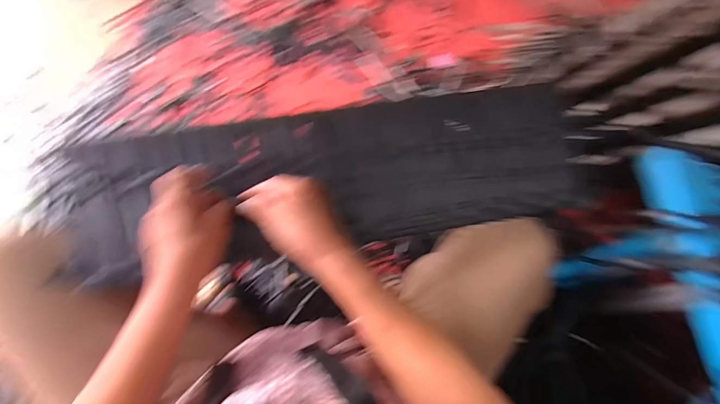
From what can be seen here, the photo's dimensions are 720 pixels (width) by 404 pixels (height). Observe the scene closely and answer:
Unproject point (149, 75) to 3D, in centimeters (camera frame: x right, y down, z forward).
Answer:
(-70.6, -42.4, 109.9)

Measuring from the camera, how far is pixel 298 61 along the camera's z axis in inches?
45.68

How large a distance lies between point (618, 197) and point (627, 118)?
7.09 inches

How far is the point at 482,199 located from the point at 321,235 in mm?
246

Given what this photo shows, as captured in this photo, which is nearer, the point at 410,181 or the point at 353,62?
the point at 410,181

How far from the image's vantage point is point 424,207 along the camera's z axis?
438mm

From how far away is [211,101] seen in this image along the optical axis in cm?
106.4

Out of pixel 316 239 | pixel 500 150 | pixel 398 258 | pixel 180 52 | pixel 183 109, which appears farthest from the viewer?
pixel 180 52

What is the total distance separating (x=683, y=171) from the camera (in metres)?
0.482

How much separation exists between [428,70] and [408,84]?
100mm

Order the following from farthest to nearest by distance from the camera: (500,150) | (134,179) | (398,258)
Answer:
1. (398,258)
2. (500,150)
3. (134,179)

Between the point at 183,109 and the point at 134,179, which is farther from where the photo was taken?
the point at 183,109

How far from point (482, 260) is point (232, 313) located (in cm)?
52.6

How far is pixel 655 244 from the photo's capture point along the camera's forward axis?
1.540 ft

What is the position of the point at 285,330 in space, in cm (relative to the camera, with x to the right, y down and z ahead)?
(-8.9, 15.4, 39.1)

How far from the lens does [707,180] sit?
46.3cm

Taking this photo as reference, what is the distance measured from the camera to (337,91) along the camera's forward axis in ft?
3.596

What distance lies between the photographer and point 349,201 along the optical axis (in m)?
0.430

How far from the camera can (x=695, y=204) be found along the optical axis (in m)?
0.451

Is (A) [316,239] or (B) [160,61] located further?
(B) [160,61]

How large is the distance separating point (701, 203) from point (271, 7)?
1.336 meters

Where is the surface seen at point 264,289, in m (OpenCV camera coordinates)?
(-0.242, 0.220, 0.827)

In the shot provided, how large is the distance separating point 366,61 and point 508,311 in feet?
3.195
